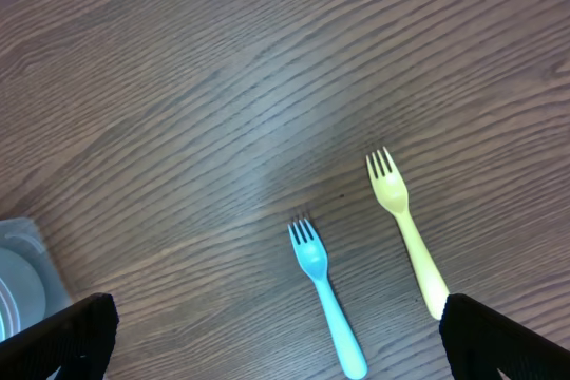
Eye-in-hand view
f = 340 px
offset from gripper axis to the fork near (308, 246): Right by 29 millimeters; down by 96 millimeters.
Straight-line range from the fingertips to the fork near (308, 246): 203 millimeters.
